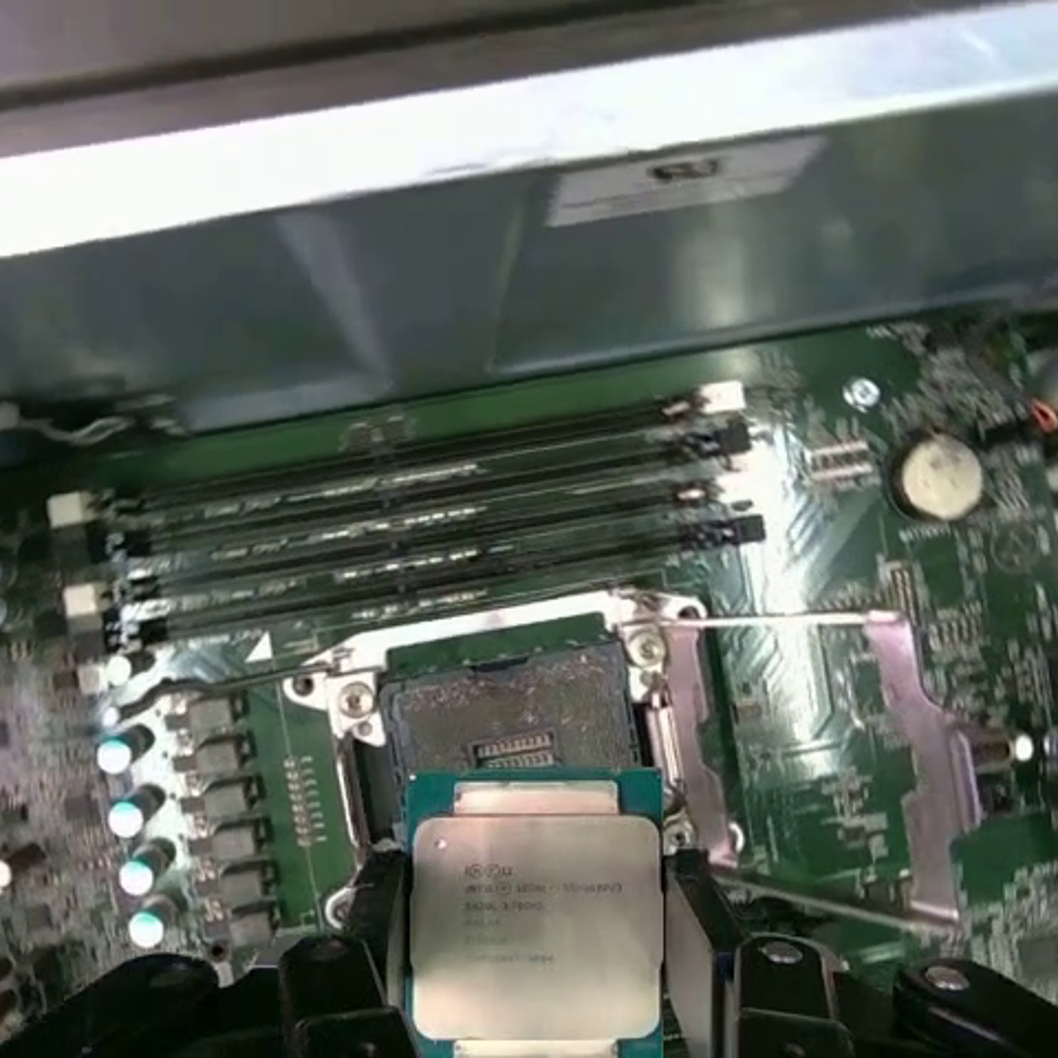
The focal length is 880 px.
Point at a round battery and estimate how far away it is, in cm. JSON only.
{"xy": [935, 472], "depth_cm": 21.0}
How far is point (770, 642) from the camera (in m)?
0.215
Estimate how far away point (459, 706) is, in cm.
20.9
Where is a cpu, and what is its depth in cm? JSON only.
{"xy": [534, 913], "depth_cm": 15.1}
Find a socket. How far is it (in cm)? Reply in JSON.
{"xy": [512, 708], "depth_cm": 21.0}
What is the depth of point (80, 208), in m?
0.061
